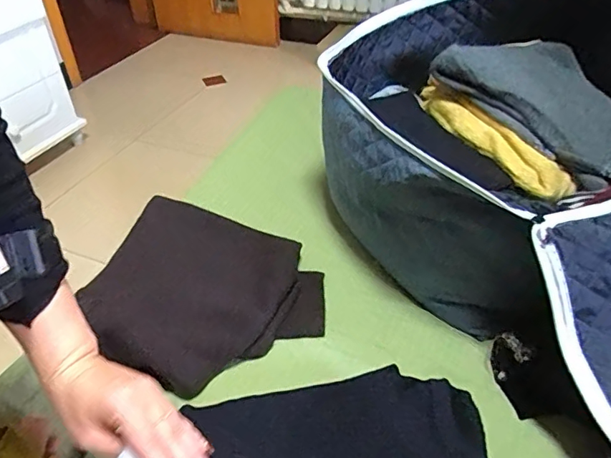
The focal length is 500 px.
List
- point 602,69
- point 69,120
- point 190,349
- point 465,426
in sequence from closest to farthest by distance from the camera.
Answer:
point 465,426
point 190,349
point 602,69
point 69,120

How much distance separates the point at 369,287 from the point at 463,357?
158mm

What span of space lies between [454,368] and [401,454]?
0.18 metres

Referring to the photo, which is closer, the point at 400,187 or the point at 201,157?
the point at 400,187

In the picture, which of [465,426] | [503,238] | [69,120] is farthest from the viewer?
[69,120]

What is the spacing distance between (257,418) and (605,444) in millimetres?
322

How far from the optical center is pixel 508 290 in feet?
1.99

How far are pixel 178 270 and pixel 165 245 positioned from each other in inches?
1.82

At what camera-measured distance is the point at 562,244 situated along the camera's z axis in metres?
0.49

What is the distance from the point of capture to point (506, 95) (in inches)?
31.36

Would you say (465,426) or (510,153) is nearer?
(465,426)

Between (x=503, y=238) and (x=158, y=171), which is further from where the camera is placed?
(x=158, y=171)

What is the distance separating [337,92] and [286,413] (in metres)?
0.42

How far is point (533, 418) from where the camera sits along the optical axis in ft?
1.82

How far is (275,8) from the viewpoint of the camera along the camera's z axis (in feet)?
8.46

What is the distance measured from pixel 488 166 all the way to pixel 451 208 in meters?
0.28

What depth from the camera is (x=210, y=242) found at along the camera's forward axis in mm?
719

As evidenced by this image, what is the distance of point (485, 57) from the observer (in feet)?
2.77

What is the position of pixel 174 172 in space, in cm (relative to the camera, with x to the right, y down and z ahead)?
(-55.2, -23.7, 207.2)

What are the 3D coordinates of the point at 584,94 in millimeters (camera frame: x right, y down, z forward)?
(478, -231, 864)

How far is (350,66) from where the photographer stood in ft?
2.85

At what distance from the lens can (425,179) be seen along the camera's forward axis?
55.8 cm

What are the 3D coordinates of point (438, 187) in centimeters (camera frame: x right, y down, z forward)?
(14.7, -4.6, 55.4)
